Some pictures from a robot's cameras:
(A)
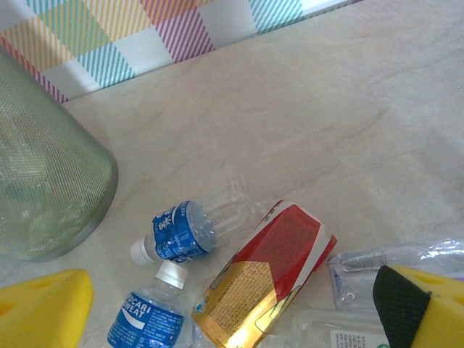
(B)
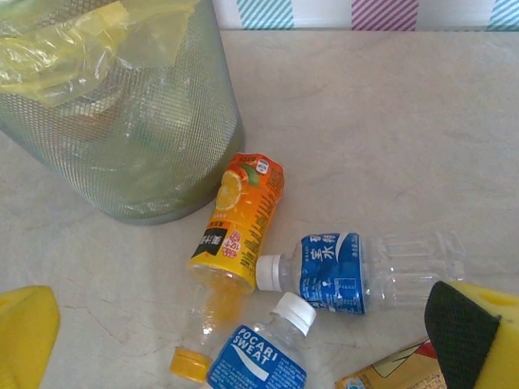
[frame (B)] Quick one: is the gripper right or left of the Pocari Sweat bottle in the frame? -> Left
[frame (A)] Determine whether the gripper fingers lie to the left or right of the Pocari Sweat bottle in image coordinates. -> Right
